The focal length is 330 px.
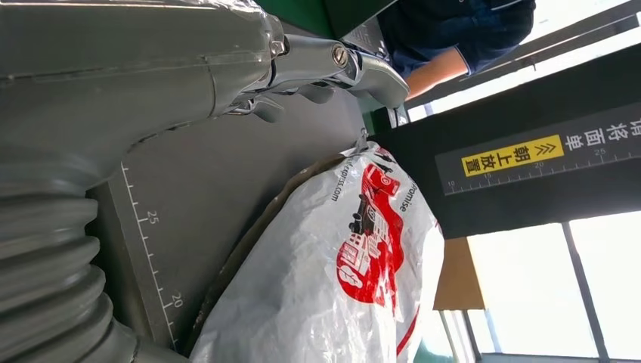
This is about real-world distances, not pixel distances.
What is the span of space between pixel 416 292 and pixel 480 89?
268.0 centimetres

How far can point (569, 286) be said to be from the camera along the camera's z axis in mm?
2528

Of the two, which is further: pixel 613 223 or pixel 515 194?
pixel 613 223

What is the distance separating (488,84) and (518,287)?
1690mm

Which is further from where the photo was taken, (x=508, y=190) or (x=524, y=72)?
(x=524, y=72)

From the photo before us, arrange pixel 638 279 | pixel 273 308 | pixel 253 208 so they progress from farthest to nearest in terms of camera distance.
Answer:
1. pixel 638 279
2. pixel 253 208
3. pixel 273 308

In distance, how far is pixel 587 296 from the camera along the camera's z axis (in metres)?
2.470

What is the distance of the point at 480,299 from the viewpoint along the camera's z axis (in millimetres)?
454

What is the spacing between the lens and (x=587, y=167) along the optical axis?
0.985ft

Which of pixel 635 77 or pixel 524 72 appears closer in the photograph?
pixel 635 77

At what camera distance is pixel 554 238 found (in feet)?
8.387

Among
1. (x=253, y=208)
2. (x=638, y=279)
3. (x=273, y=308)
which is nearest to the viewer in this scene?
(x=273, y=308)

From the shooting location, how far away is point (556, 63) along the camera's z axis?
7.497 ft

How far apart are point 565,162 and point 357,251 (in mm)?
238

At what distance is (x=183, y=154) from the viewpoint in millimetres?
212

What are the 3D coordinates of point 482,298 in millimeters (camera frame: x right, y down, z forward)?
(227, 159, 454)

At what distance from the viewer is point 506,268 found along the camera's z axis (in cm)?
275.8

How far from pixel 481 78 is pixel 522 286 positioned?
5.695 ft

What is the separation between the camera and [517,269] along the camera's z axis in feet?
8.897

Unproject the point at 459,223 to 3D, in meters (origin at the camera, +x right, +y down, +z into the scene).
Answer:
(0.157, 0.044, 0.369)

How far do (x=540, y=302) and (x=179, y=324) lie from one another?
3.221 metres

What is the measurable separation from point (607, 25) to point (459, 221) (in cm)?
268.6

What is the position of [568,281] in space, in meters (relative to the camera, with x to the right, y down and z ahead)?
(1.937, 0.762, 2.529)
